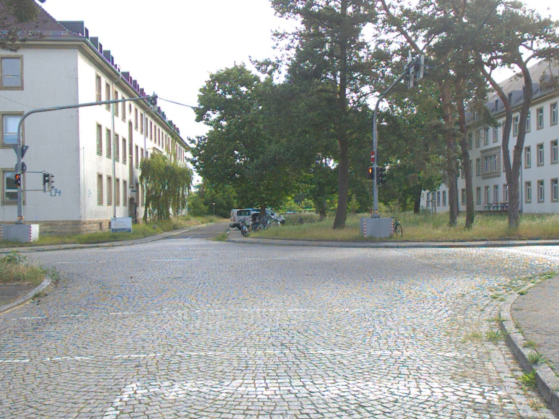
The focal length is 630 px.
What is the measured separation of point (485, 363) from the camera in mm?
6496

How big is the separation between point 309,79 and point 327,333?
29.3 m

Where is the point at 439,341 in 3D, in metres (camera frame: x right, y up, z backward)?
(1.90, -1.49, -7.45)

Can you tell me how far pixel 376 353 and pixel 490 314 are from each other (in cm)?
347

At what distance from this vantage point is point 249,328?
8.35m

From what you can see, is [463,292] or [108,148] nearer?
[463,292]

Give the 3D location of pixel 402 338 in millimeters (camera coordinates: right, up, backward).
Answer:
(1488, -1491, -7616)

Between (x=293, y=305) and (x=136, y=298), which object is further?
(x=136, y=298)

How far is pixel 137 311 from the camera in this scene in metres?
10.0

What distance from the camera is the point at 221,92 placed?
5060cm

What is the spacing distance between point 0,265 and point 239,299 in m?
6.65

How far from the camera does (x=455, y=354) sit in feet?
22.7

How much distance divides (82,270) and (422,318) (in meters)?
11.6

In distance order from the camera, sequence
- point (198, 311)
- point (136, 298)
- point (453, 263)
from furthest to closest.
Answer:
point (453, 263) → point (136, 298) → point (198, 311)

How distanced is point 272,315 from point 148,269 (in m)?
8.91

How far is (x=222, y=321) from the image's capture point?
8.76 meters

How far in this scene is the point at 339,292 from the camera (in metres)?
11.9

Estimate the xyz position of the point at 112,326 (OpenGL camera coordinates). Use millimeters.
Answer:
(-2246, -1504, -8610)

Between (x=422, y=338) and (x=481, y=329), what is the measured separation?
1.21 meters

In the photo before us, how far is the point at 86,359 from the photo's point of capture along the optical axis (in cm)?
681

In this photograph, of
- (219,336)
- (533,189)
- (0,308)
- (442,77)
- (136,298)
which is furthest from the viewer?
(533,189)

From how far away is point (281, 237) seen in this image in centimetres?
3386

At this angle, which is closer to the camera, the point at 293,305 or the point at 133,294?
the point at 293,305
